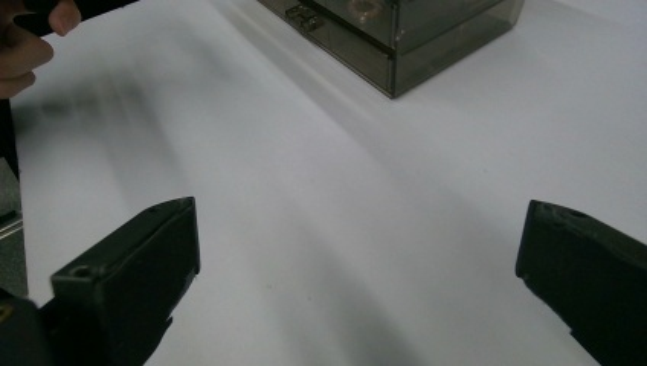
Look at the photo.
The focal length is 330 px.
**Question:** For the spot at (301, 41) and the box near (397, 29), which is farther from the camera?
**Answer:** spot at (301, 41)

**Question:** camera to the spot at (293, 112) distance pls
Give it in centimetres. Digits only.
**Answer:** 25.0

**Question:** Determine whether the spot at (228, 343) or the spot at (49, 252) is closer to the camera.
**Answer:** spot at (228, 343)

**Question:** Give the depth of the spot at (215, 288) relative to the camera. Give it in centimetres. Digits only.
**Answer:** 17.9

